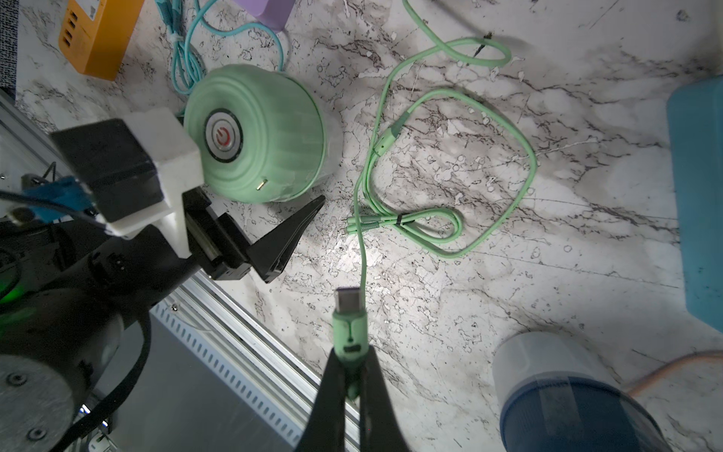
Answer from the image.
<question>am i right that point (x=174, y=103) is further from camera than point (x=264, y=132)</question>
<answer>Yes.</answer>
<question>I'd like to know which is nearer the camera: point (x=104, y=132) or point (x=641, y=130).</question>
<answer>Point (x=104, y=132).</answer>
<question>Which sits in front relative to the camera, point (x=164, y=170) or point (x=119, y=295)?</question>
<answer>Point (x=164, y=170).</answer>
